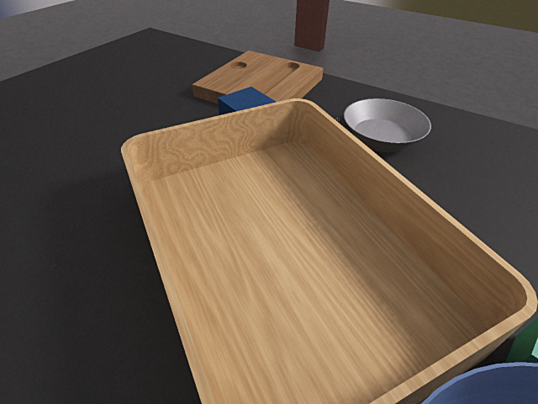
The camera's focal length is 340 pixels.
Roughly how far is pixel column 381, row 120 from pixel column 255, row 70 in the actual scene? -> ~20.1 centimetres
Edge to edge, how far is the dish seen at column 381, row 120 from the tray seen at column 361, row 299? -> ~4.0 centimetres
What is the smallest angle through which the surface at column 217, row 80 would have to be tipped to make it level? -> ~0°
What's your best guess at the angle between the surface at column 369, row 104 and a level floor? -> ~54°
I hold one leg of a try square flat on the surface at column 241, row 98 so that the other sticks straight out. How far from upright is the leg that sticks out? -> ~0°
